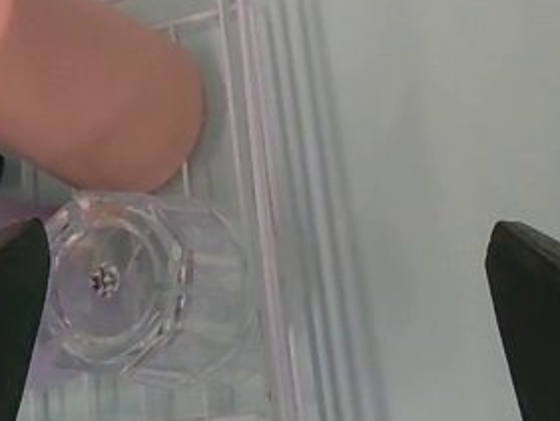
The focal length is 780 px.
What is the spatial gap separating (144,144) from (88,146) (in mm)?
29

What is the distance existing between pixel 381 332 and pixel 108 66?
6.44 inches

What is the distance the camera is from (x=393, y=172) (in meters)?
0.358

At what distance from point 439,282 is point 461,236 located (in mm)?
22

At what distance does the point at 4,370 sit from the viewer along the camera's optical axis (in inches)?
5.11

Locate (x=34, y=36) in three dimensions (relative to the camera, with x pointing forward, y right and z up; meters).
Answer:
(0.264, -0.085, 0.060)

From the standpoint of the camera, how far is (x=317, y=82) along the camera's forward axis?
0.375 m

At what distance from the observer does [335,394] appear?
0.351 m

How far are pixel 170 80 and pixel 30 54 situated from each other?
0.282 ft

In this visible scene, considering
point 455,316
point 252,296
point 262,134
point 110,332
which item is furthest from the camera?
point 262,134

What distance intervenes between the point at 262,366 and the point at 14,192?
167 mm

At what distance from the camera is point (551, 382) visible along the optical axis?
0.120 meters

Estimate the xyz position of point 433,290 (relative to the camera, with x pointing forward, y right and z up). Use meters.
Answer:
(0.345, 0.067, -0.034)

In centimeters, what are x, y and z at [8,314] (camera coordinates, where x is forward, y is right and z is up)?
(13.0, -4.5, -1.7)

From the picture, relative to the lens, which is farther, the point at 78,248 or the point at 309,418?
the point at 309,418

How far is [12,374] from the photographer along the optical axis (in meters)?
0.133

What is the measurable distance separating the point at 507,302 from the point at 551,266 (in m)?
0.024

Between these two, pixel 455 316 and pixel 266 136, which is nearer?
pixel 455 316

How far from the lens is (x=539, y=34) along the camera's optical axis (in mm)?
347

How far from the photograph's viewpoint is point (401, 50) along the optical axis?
0.365 m

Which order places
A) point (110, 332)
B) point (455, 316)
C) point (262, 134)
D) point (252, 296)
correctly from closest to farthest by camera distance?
point (110, 332)
point (252, 296)
point (455, 316)
point (262, 134)

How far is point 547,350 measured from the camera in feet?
0.399

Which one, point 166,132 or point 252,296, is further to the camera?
point 166,132
